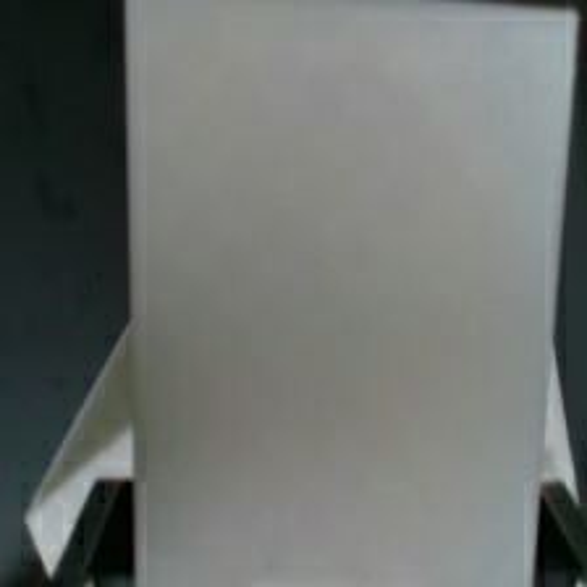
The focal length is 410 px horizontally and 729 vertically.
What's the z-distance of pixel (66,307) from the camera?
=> ~0.225 m
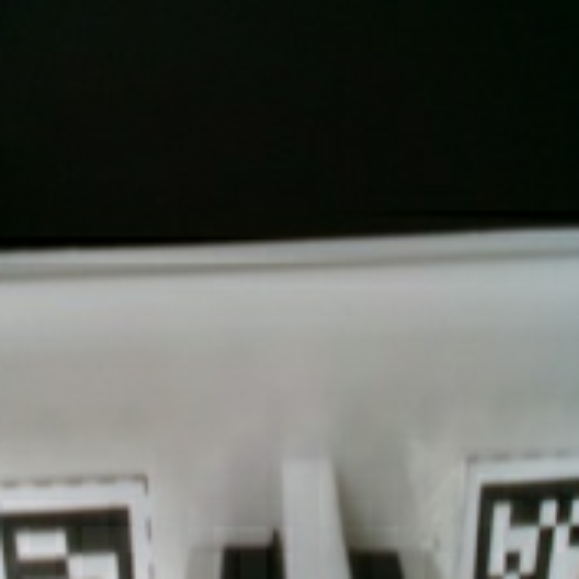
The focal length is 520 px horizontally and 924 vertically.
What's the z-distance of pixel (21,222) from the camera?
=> ~0.102 m
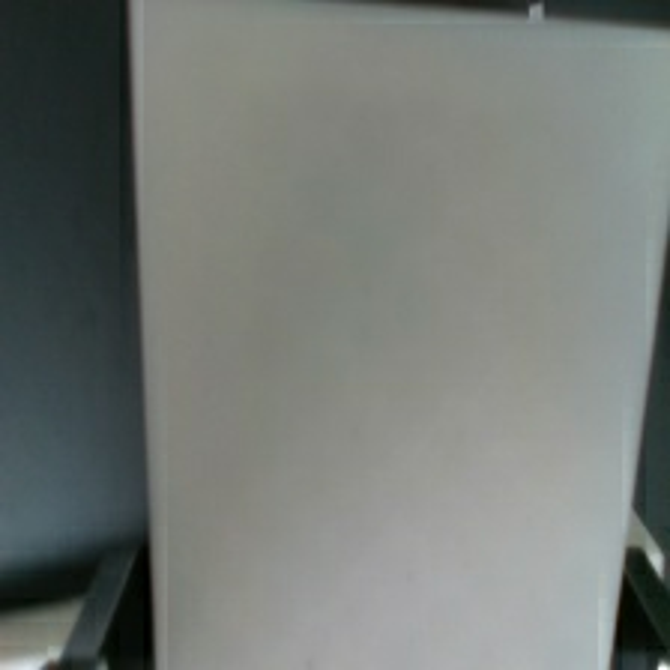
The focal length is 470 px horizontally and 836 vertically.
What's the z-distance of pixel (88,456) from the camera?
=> ~0.271 m
